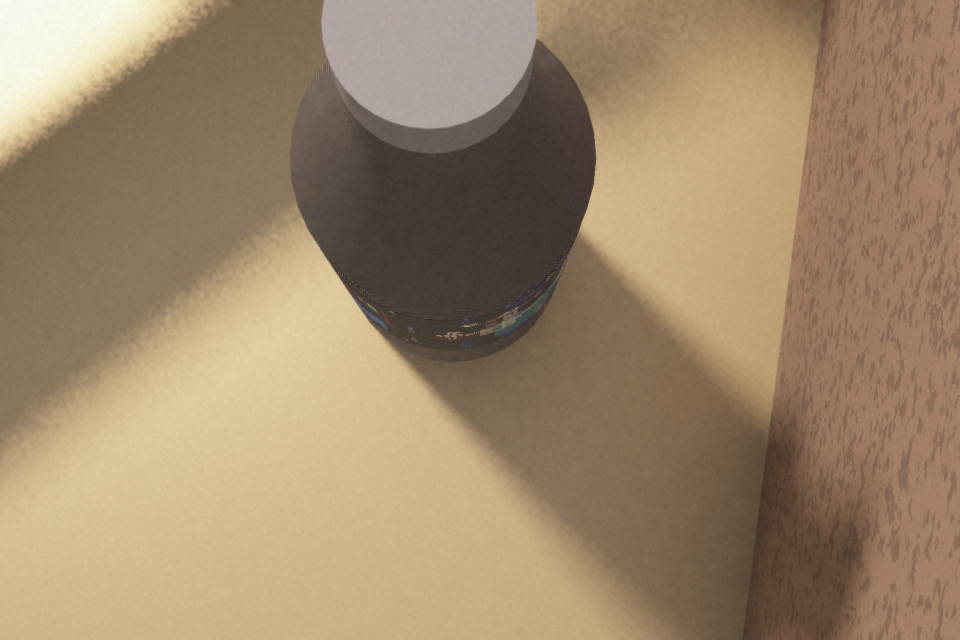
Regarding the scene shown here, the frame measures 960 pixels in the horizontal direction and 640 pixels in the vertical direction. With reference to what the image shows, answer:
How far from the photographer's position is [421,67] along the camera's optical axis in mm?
226

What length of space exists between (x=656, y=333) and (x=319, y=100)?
17.7cm

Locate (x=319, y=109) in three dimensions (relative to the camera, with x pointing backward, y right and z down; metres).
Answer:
(-0.300, -0.029, -0.039)

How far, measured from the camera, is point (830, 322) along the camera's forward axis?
39.0 cm

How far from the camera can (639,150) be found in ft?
1.508

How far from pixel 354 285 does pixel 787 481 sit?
142 mm

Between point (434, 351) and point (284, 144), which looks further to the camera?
point (284, 144)

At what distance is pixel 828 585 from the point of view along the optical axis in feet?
1.152

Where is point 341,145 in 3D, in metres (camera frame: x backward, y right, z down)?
(-0.285, -0.024, -0.030)

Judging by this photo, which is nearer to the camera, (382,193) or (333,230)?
(382,193)

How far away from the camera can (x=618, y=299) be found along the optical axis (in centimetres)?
45.5

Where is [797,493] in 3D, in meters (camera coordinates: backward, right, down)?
(-0.399, 0.078, 0.042)

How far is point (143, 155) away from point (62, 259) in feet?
0.121

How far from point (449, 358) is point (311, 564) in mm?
69

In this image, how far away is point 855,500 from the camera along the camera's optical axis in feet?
1.108

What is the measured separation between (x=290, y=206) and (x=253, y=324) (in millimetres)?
35

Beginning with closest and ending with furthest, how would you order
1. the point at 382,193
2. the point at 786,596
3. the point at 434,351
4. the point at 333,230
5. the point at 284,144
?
the point at 382,193 → the point at 333,230 → the point at 786,596 → the point at 434,351 → the point at 284,144

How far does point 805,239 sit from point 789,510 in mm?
77

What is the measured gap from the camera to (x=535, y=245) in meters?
0.307

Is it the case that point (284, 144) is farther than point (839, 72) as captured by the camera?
Yes

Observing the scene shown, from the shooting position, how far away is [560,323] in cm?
45.5

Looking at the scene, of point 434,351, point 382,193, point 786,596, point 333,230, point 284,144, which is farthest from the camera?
point 284,144

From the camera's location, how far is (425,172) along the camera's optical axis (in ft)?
0.845
